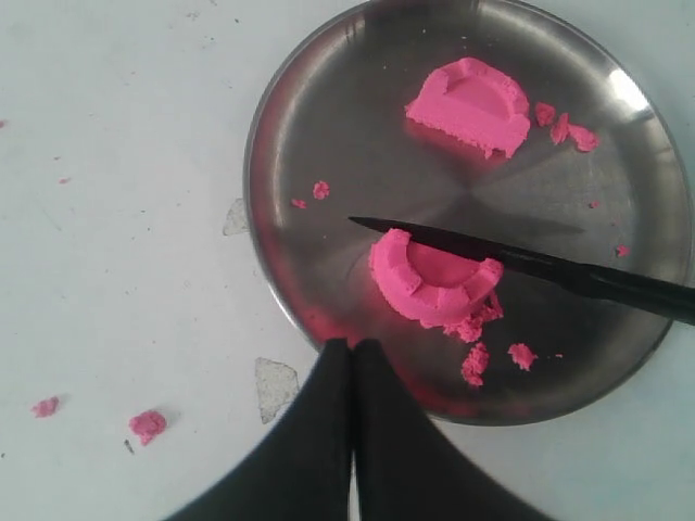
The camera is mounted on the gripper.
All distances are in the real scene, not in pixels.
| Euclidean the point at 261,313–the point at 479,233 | 133 millimeters |
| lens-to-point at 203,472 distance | 259 millimeters |
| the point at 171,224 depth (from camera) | 293 millimeters |
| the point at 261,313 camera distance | 285 millimeters |
